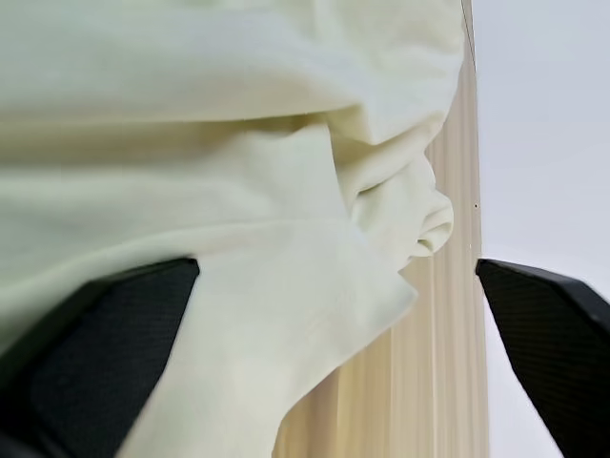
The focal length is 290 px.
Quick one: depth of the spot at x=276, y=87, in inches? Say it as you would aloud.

Four inches.

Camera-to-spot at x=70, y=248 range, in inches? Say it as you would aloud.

Three inches.

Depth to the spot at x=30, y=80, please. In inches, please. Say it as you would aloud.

Three inches.

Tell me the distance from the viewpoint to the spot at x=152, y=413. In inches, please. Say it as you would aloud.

Three inches.

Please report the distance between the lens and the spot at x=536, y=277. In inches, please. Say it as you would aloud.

Three inches.

